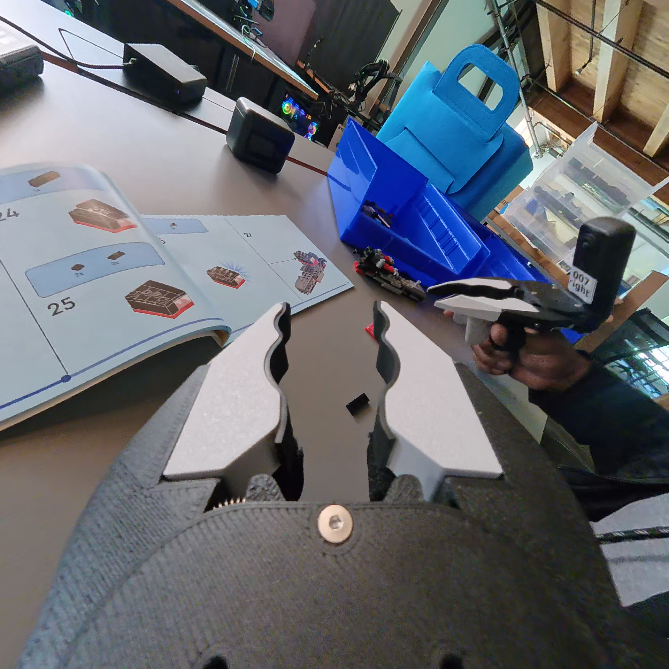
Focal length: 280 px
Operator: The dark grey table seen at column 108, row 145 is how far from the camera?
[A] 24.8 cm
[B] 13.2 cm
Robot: A
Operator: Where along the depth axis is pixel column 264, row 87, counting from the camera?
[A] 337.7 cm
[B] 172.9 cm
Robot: A
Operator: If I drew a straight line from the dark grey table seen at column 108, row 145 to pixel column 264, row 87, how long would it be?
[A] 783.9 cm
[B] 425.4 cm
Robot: B
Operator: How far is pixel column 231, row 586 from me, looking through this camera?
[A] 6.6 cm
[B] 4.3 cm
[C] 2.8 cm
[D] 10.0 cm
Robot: B
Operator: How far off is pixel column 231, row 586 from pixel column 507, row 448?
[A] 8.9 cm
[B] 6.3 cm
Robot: B
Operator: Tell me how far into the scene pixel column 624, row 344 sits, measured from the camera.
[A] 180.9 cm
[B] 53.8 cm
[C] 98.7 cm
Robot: A
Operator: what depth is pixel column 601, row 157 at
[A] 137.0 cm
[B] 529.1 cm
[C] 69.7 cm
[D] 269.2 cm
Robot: A
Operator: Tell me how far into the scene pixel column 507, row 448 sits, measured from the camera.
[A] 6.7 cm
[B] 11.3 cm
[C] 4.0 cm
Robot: A
